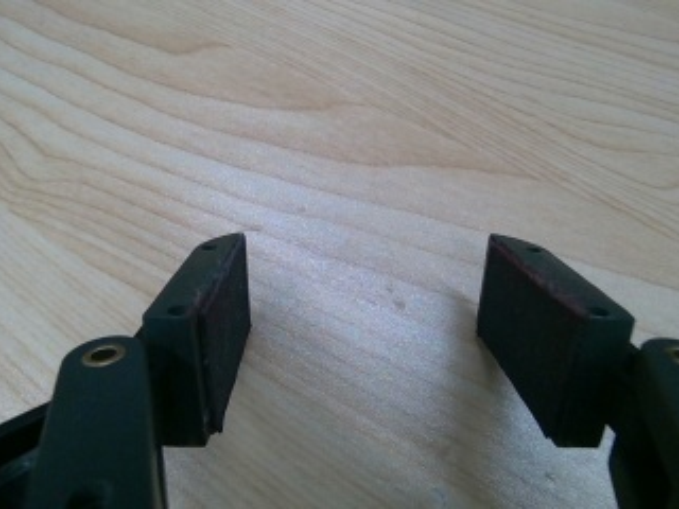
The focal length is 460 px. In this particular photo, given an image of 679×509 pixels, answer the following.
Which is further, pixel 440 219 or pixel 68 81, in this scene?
pixel 68 81

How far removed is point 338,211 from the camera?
12.3cm

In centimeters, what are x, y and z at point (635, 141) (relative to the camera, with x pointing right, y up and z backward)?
(8.9, 3.4, -13.9)

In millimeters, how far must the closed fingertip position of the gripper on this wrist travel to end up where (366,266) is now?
5

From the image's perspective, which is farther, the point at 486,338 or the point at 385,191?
the point at 385,191

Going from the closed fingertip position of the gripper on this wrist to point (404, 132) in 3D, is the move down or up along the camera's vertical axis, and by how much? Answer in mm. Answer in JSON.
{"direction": "up", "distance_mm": 40}

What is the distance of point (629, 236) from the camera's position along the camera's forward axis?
0.402 feet

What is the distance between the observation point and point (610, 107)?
0.480ft

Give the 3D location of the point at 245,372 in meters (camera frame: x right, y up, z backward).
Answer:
(-0.021, -0.026, -0.101)

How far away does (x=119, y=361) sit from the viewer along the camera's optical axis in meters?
0.059

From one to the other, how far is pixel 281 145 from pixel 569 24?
0.383 feet

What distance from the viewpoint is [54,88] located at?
0.144 metres

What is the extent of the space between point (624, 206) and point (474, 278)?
0.050 meters

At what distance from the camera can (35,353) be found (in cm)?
10.2

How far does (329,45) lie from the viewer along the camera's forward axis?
15.7 cm

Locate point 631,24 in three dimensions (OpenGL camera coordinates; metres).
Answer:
(0.105, 0.083, -0.167)

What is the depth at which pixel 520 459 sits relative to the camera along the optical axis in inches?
3.72

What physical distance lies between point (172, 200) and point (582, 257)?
0.109 metres

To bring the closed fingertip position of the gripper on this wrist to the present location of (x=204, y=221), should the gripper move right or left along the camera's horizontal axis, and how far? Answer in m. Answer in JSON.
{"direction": "left", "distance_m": 0.041}

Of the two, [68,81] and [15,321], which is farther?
[68,81]

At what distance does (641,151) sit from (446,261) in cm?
7.3

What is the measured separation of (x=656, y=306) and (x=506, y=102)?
0.240 feet

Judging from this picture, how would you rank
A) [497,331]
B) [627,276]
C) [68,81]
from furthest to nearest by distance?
[68,81] → [627,276] → [497,331]

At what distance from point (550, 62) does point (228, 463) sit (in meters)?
0.156

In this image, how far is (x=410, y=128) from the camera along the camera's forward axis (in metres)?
0.139

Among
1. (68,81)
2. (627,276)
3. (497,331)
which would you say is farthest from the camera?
(68,81)

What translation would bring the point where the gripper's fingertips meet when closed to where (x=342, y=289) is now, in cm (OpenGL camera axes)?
(-0.4, -0.5, -0.1)
